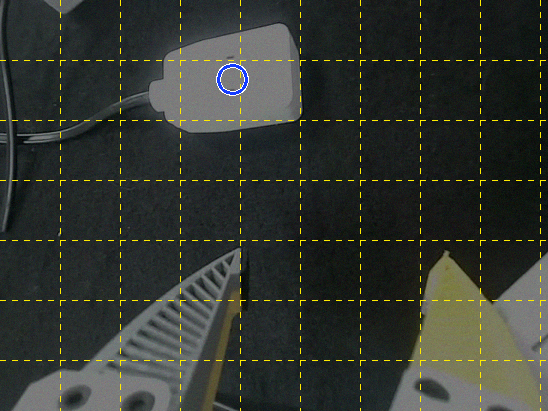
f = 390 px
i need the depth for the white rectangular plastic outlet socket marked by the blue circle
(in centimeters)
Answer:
That's 11.7 cm.
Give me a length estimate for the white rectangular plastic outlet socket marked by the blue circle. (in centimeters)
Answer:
Estimated 5.1 cm.
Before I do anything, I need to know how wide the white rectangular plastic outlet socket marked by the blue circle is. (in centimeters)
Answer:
I'd estimate 2.9 cm.
